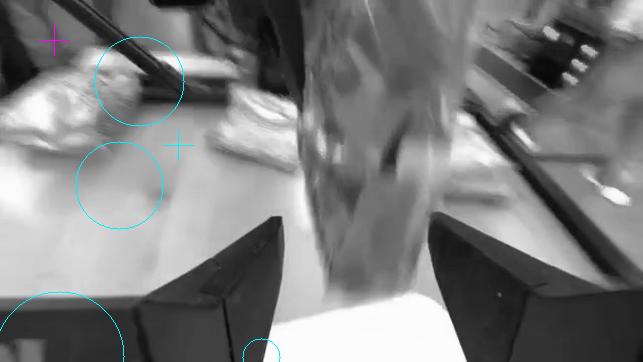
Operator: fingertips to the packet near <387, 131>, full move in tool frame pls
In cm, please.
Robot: right by 0.7 cm / up by 3.7 cm / back by 1.1 cm
